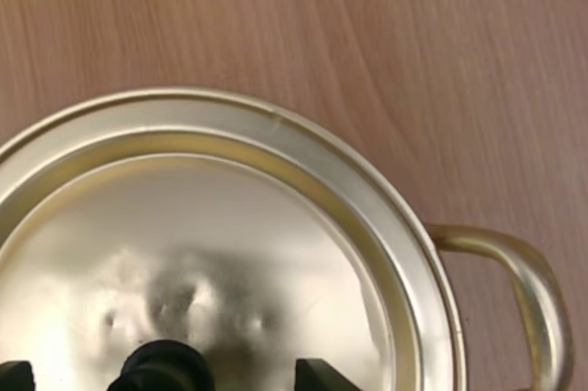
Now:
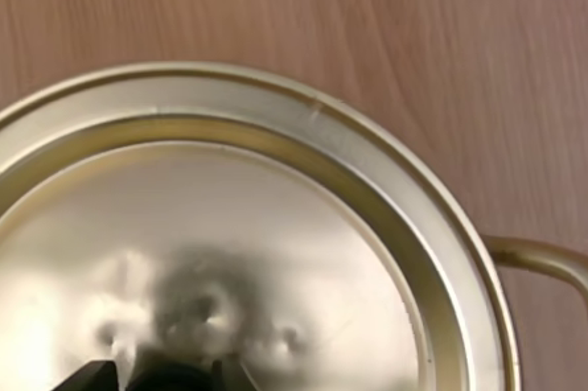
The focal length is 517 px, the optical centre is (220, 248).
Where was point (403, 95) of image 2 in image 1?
[384, 105]
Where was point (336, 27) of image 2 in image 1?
[320, 46]
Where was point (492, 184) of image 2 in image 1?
[471, 184]
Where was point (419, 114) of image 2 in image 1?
[400, 122]
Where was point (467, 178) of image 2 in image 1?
[447, 179]
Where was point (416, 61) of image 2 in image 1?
[395, 74]
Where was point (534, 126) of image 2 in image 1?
[507, 129]
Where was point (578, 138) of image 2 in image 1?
[549, 138]
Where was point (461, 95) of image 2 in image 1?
[438, 103]
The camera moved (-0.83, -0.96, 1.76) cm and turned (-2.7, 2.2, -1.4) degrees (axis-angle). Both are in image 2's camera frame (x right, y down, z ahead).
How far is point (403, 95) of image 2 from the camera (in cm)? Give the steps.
Same point in image 1: (384, 105)
Lens distortion: small
With the camera's turn undone = (384, 105) rotated by (2.7, -2.2, 1.4) degrees = (368, 84)
Shift in x = 368 - 403 = -35 px
Pixels from centre = 368 - 220 = 148 px
Depth = (focal length * move right - pixels from centre * move ahead) / shift = (517 * (-0.83) - 148 * 1.76) / (-35) = (-429.11 - 260.48) / (-35) = -689.59 / (-35) = 19.7 cm
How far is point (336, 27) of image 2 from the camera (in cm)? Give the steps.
Same point in image 1: (320, 46)
Lens distortion: small
With the camera's turn undone = (320, 46) rotated by (2.7, -2.2, 1.4) degrees = (307, 21)
Shift in x = 307 - 336 = -29 px
Pixels from centre = 307 - 220 = 87 px
Depth = (focal length * move right - pixels from centre * move ahead) / shift = (517 * (-0.83) - 87 * 1.76) / (-29) = (-429.11 - 153.12) / (-29) = -582.23 / (-29) = 20.1 cm
